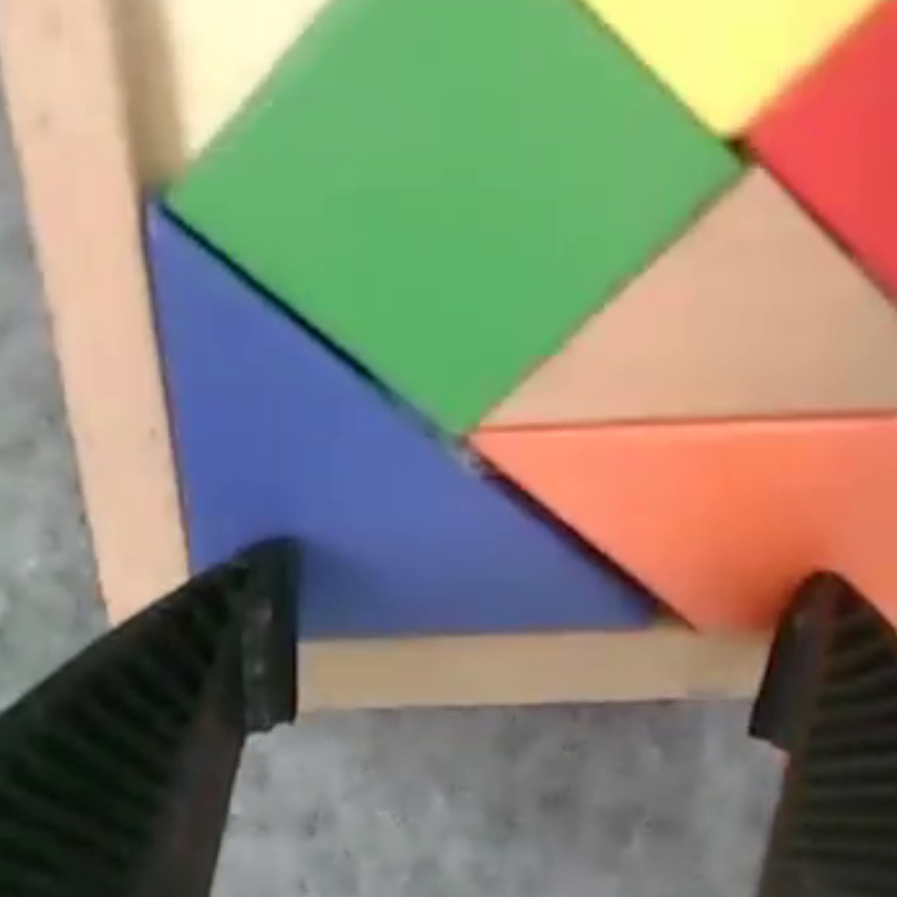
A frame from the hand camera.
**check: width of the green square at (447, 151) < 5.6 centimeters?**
Yep.

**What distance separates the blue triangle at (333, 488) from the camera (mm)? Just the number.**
118

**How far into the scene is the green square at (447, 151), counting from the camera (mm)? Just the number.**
101

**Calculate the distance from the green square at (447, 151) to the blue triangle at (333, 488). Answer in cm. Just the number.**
3.6

